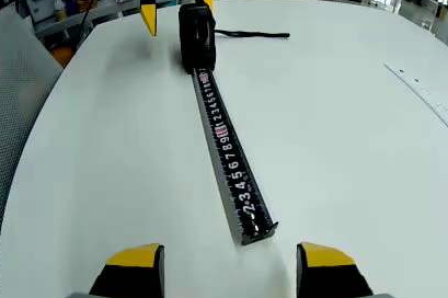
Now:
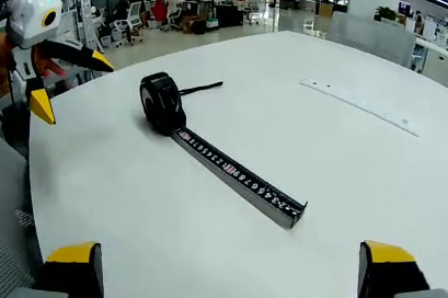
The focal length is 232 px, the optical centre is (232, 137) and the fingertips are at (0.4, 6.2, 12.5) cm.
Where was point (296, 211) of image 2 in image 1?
[262, 227]
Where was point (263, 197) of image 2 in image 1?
[232, 186]
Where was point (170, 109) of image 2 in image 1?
[198, 43]
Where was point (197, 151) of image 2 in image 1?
[203, 98]
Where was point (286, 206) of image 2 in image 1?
[252, 212]
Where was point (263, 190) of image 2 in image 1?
[240, 175]
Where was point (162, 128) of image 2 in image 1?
[187, 64]
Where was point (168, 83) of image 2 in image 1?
[201, 14]
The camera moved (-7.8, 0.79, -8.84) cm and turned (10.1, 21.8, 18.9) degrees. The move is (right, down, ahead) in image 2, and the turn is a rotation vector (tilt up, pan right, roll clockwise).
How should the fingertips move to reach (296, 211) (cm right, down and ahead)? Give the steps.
In image 1: (262, 227)
Lens distortion: small
Corrected for the turn = (262, 227) rotated by (-10.1, -21.8, -18.9) degrees = (210, 276)
Disparity in x = 210 − 296 = -86 px
Pixels from centre = 210 − 232 = -22 px
Depth = (focal length × move right − pixels from centre × move ahead) / disparity = (232 × (-7.8) − (-22) × (-8.84)) / (-86) = (-1809.6 − 194.48) / (-86) = -2004.08 / (-86) = 23.3 cm
Right of the camera ≈ 6.8 cm
Down from the camera ≈ 7.9 cm
Offset = (right, down, depth) − fingertips = (6.8, 7.9, 23.3) − (0.4, 6.2, 12.5) = (6.4, 1.7, 10.8) cm
Would closing now pinch that exact spot? no
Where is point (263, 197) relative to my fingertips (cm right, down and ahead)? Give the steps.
In image 1: (232, 186)
Lens distortion: small
Corrected for the turn = (232, 186) rotated by (-10.1, -21.8, -18.9) degrees = (164, 248)
Disparity in x = 164 − 263 = -99 px
Pixels from centre = 164 − 232 = -68 px
Depth = (focal length × move right − pixels from centre × move ahead) / disparity = (232 × (-7.8) − (-68) × (-8.84)) / (-99) = (-1809.6 − 601.12) / (-99) = -2410.72 / (-99) = 24.4 cm
Right of the camera ≈ 3.3 cm
Down from the camera ≈ 6.5 cm
Offset = (right, down, depth) − fingertips = (3.3, 6.5, 24.4) − (0.4, 6.2, 12.5) = (2.9, 0.3, 11.9) cm
Would closing now pinch that exact spot? no
